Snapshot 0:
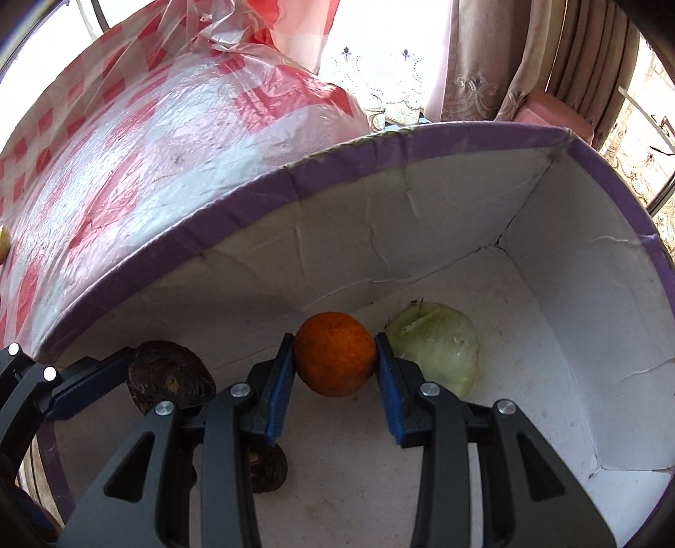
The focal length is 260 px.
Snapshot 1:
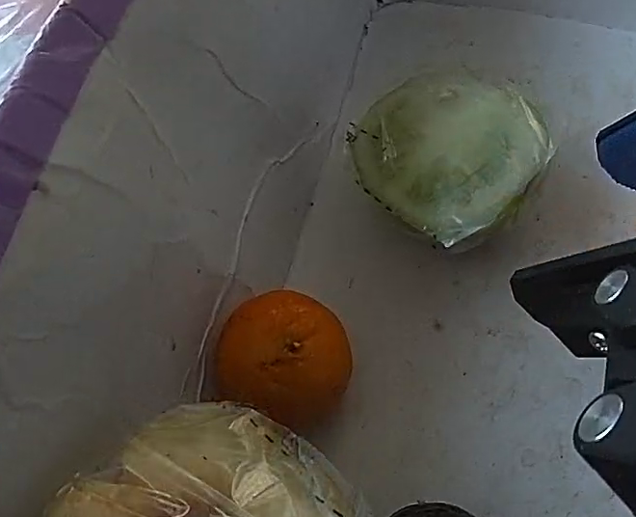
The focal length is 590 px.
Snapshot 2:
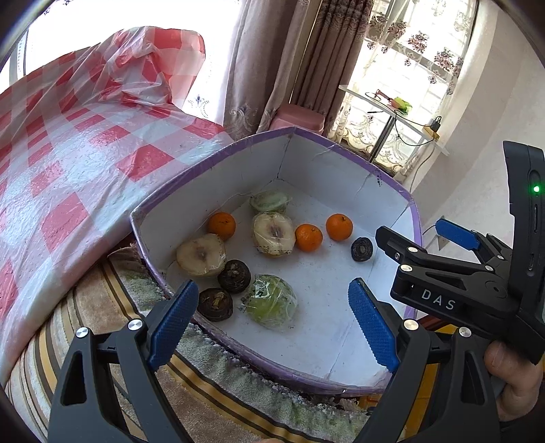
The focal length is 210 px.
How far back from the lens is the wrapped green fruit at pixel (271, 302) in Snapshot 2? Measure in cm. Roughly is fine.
The image puts the wrapped green fruit at pixel (271, 302) in Snapshot 2 at a depth of 22 cm.

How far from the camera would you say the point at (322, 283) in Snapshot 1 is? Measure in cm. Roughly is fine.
From the look of it, the point at (322, 283) in Snapshot 1 is 19 cm from the camera.

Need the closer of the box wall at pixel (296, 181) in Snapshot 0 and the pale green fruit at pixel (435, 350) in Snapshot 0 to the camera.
When the box wall at pixel (296, 181) in Snapshot 0 and the pale green fruit at pixel (435, 350) in Snapshot 0 are compared by distance to the camera, the closer is the box wall.

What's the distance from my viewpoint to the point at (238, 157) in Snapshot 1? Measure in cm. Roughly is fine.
Along the camera's viewing axis, the point at (238, 157) in Snapshot 1 is 17 cm out.

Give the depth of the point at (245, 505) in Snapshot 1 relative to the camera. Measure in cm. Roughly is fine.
The point at (245, 505) in Snapshot 1 has a depth from the camera of 11 cm.

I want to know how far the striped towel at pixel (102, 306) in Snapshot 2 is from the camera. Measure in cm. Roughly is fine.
The distance from the camera to the striped towel at pixel (102, 306) in Snapshot 2 comes out to 10 cm.

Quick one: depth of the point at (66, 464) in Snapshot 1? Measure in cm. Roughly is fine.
Measured from the camera, the point at (66, 464) in Snapshot 1 is 11 cm away.

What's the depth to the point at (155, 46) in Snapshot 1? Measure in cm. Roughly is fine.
The z-distance from the camera to the point at (155, 46) in Snapshot 1 is 13 cm.

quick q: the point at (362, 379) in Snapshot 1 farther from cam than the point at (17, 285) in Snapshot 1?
yes

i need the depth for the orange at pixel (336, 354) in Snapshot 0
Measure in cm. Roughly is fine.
Relative to the camera, the orange at pixel (336, 354) in Snapshot 0 sits at a depth of 10 cm.

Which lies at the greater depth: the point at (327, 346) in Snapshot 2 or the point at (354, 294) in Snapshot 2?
Of the point at (327, 346) in Snapshot 2 and the point at (354, 294) in Snapshot 2, the more distant from the viewpoint is the point at (327, 346) in Snapshot 2.

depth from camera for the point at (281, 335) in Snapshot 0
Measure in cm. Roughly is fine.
The camera is separated from the point at (281, 335) in Snapshot 0 by 16 cm.

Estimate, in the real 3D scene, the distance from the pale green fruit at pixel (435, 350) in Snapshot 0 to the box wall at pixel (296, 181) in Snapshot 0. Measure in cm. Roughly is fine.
The Euclidean distance from the pale green fruit at pixel (435, 350) in Snapshot 0 to the box wall at pixel (296, 181) in Snapshot 0 measures 10 cm.

